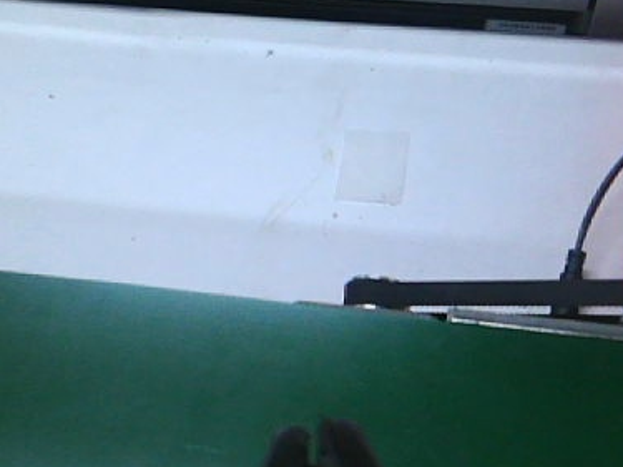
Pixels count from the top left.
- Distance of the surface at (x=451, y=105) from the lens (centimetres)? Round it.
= 39
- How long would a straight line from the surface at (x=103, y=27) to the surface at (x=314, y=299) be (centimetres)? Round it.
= 20
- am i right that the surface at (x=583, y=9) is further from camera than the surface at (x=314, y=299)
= yes
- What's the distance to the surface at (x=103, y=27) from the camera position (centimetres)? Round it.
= 44
